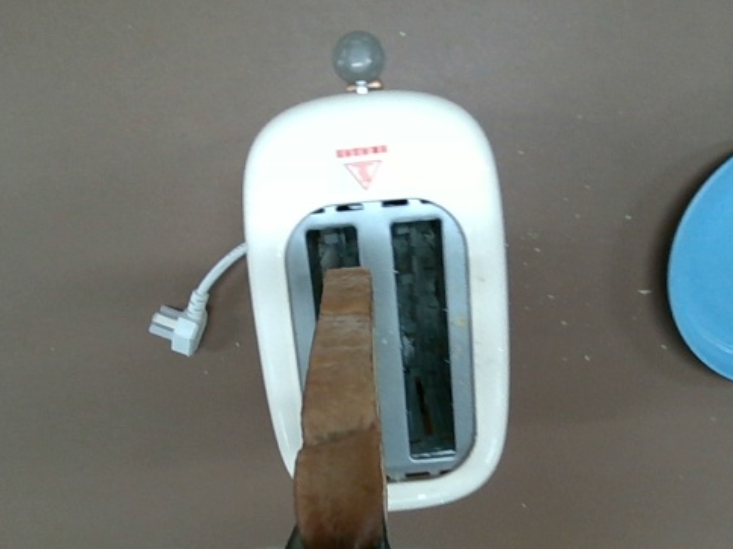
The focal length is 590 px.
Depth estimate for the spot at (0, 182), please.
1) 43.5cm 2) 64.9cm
1
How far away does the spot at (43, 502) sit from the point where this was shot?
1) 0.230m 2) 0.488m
2
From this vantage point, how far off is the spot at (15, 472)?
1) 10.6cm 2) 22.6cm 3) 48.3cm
3
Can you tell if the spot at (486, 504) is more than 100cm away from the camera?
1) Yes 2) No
2
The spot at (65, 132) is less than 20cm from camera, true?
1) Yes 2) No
2
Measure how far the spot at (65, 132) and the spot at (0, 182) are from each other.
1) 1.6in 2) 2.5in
2
